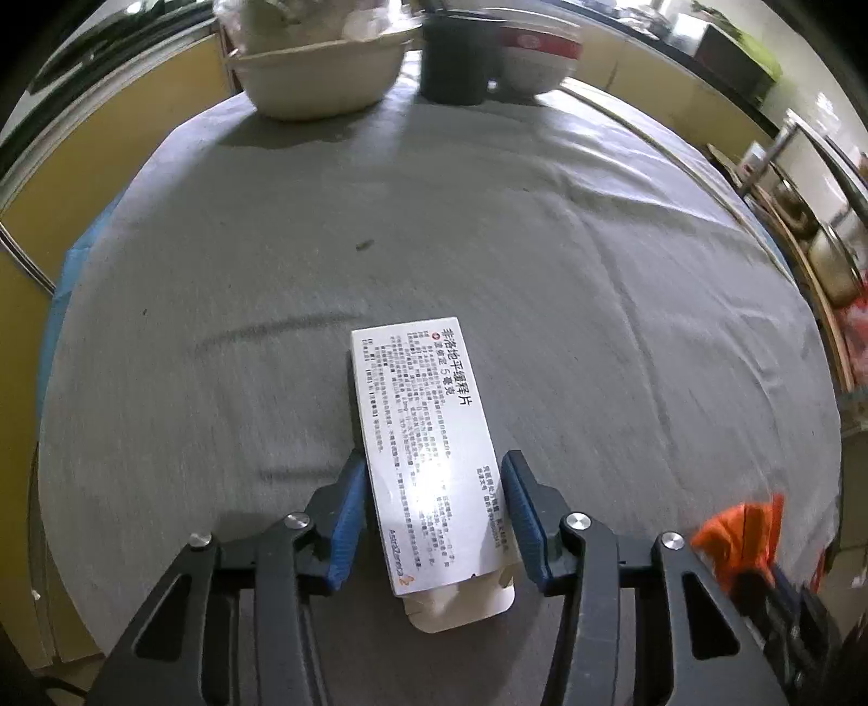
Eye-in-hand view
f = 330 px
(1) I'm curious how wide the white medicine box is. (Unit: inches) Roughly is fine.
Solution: 2
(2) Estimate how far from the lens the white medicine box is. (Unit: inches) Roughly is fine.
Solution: 4
